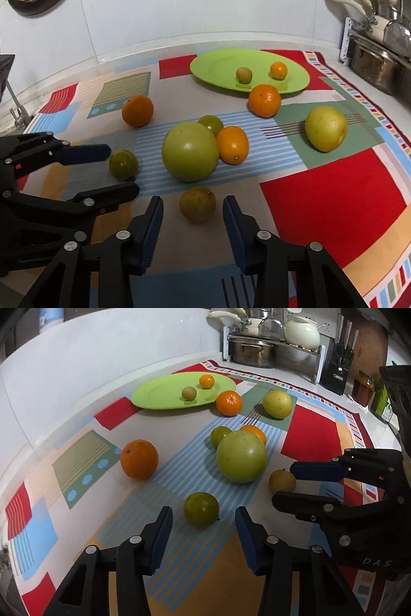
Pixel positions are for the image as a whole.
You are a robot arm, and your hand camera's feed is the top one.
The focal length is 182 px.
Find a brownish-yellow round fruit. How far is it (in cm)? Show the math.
Pixel: (198, 203)
Opposite edges: (180, 209), (216, 199)
Span in pixels = √((216 - 180)² + (209 - 199)²) = 37 px
True span ≈ 2.6 cm
Distance from the camera = focal length · true span / span in pixels = 182 · 2.6 / 37 = 12.8 cm
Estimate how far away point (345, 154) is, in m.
0.157
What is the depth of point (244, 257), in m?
0.067
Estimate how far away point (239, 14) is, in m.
0.326
